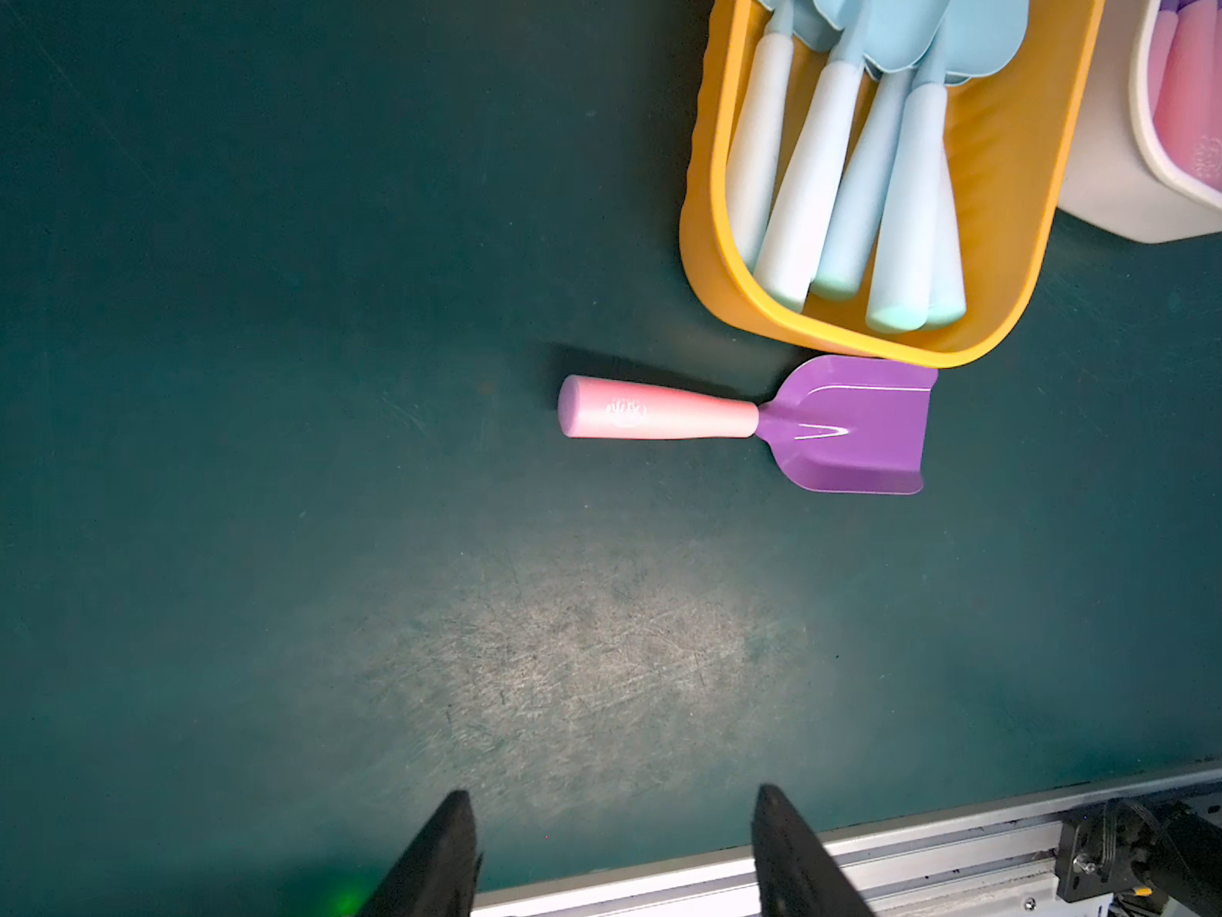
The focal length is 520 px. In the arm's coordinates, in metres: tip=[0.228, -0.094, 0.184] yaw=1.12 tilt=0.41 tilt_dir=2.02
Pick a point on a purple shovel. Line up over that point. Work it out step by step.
Purple shovel: at (842, 426)
Spot straight below the gripper: (526, 540)
Offset right in the image ≈ 0.172 m
Offset up in the image ≈ 0.052 m
Image right, in the arm's axes = (cos(yaw), sin(yaw)) = (cos(1.12), sin(1.12)) = (0.436, 0.900)
Image up, in the arm's axes = (-sin(yaw), cos(yaw)) = (-0.900, 0.436)
Move = offset right · image right + offset up · image up = 0.172 · (0.436, 0.900) + 0.052 · (-0.900, 0.436) = (0.028, 0.177) m
Target = tip + move = (0.228, -0.094) + (0.028, 0.177) = (0.256, 0.083) m
Distance to move = √(0.028² + 0.177²) = 0.179 m
Lined up before moving (within 0.02 m)? 0.179 ≥ 0.02, so no
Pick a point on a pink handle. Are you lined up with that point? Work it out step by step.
Pink handle: at (600, 407)
Spot straight below the gripper: (526, 540)
Offset right in the image ≈ 0.031 m
Offset up in the image ≈ 0.063 m
Image right, in the arm's axes = (cos(yaw), sin(yaw)) = (cos(1.12), sin(1.12)) = (0.436, 0.900)
Image up, in the arm's axes = (-sin(yaw), cos(yaw)) = (-0.900, 0.436)
Move = offset right · image right + offset up · image up = 0.031 · (0.436, 0.900) + 0.063 · (-0.900, 0.436) = (-0.043, 0.055) m
Target = tip + move = (0.228, -0.094) + (-0.043, 0.055) = (0.185, -0.039) m
Distance to move = √((-0.043)² + 0.055²) = 0.070 m
Lined up (within 0.02 m)? 0.070 ≥ 0.02, so no
